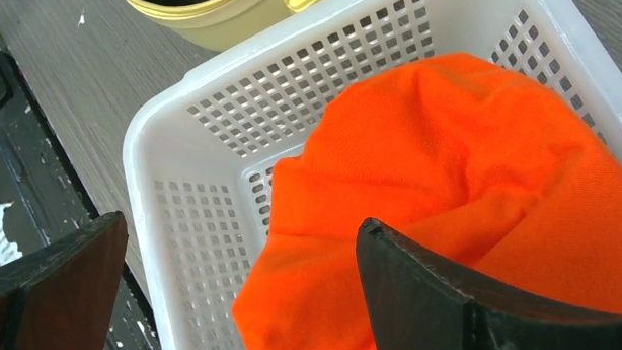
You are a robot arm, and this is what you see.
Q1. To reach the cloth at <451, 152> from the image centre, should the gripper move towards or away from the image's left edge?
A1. Away from.

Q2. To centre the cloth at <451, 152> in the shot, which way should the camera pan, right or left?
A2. Right.

